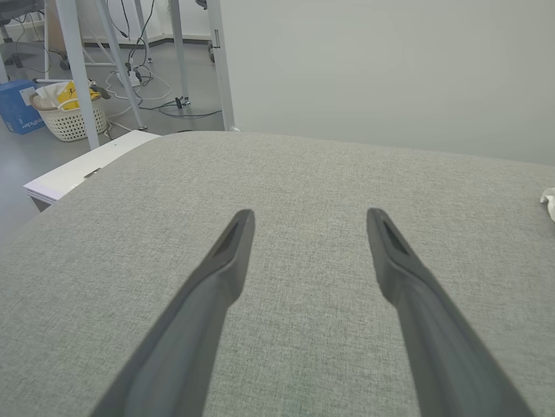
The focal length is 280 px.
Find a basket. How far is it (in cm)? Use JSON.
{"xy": [64, 120], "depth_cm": 110.7}
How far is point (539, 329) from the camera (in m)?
0.17
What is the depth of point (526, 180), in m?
0.32
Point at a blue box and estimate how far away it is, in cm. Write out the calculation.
Position in the image: (10, 94)
Edges: (10, 82), (24, 133)
Size in the image = √((24 - 10)² + (133 - 82)²) = 53 px
Real size ≈ 21.5 cm
Depth = focal length · real size / size in the image = 280 · 21.5 / 53 = 113.6 cm
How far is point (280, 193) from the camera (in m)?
0.28
